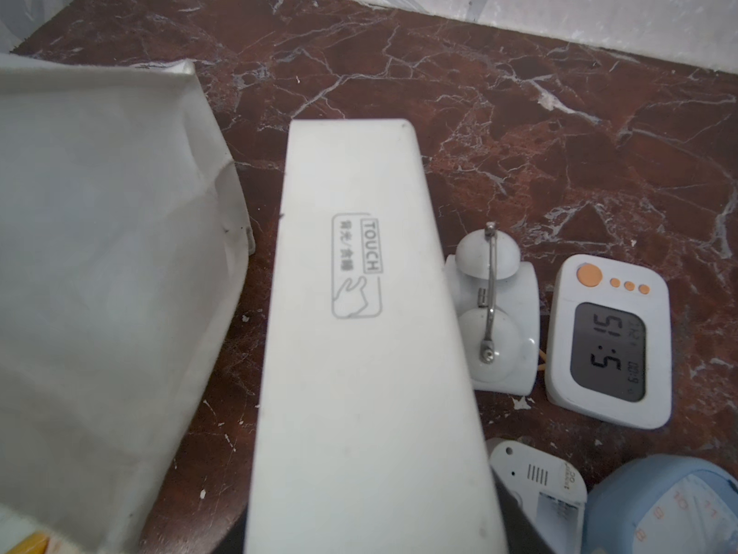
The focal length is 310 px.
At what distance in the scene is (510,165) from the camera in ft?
0.980

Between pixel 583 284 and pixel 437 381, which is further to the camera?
pixel 583 284

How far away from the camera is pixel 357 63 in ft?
1.221

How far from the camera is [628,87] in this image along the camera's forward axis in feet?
1.072

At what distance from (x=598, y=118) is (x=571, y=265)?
19.7 cm

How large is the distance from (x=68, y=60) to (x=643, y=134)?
0.676m

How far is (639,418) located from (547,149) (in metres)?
0.233

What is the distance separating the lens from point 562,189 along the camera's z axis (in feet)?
0.932

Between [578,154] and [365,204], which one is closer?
[365,204]

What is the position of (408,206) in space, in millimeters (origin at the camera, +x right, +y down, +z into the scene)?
(13, -21, 101)

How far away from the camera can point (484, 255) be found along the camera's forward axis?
0.161 meters

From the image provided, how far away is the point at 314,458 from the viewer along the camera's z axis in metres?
0.062

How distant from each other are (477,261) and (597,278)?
0.109 m

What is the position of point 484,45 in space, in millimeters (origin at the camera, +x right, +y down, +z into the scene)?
(139, -259, 370)

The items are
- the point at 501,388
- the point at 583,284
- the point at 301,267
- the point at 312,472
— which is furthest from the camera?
the point at 583,284

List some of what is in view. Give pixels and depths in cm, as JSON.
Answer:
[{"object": "white twin-bell clock", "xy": [493, 311], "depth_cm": 14.5}, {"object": "blue clock", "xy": [694, 508], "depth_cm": 16.4}, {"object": "orange-buttoned digital clock", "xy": [608, 340], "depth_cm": 19.5}]

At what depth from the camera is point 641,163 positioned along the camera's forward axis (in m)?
0.289

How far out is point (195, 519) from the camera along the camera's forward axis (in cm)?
20.6
